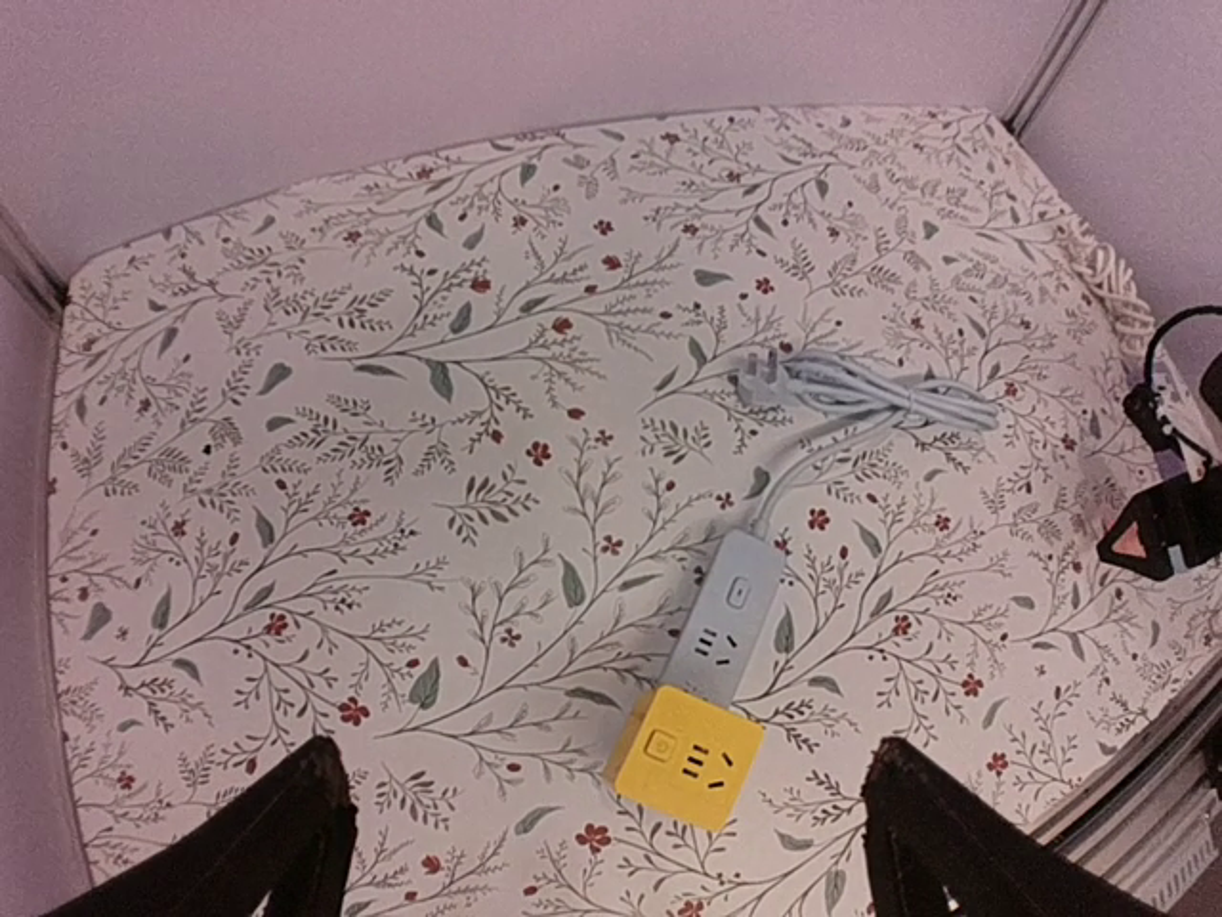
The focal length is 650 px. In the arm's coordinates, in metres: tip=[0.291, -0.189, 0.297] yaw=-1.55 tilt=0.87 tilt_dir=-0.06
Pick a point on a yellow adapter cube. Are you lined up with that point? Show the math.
Yellow adapter cube: pixel (680, 763)
Going straight down, the gripper lands at: (556, 744)
Error right in the image ≈ 0.057 m
Error up in the image ≈ -0.007 m
Image right, in the arm's axes = (cos(yaw), sin(yaw)) = (cos(-1.55), sin(-1.55)) = (0.021, -1.000)
Image up, in the arm's axes = (-sin(yaw), cos(yaw)) = (1.000, 0.021)
Move = error right × image right + error up × image up = 0.057 × (0.021, -1.000) + (-0.007) × (1.000, 0.021) = (-0.006, -0.057) m
Goal = tip + move = (0.291, -0.189) + (-0.006, -0.057) = (0.285, -0.246) m
Distance to move = √((-0.006)² + (-0.057)²) = 0.057 m
Lined up (within 0.02 m)? 0.057 ≥ 0.02, so no
